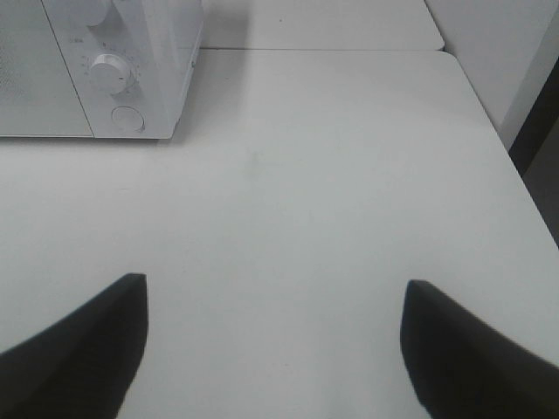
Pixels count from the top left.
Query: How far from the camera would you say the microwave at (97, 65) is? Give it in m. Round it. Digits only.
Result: 0.44
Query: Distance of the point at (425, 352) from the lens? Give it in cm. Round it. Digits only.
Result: 10
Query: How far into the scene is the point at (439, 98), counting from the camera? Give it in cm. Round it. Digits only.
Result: 60
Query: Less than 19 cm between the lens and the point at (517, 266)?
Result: no
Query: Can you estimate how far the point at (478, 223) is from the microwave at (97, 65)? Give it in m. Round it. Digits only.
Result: 0.42
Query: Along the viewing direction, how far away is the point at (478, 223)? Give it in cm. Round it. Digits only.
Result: 45
